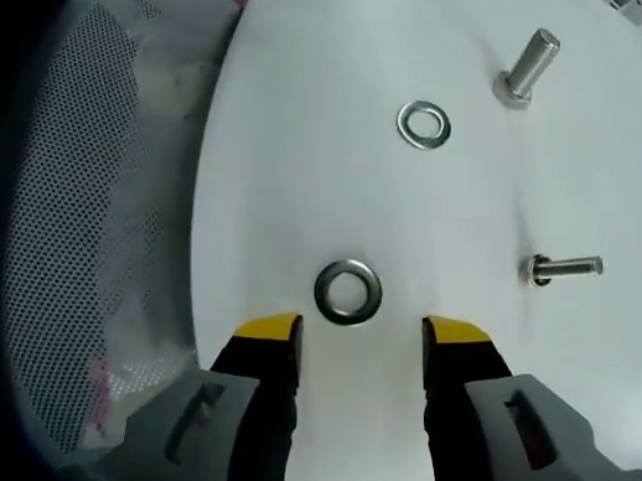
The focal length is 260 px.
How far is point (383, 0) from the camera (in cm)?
20.0
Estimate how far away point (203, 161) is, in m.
0.160
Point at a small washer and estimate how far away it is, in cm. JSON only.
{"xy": [348, 265], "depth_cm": 13.9}
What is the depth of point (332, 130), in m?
0.161
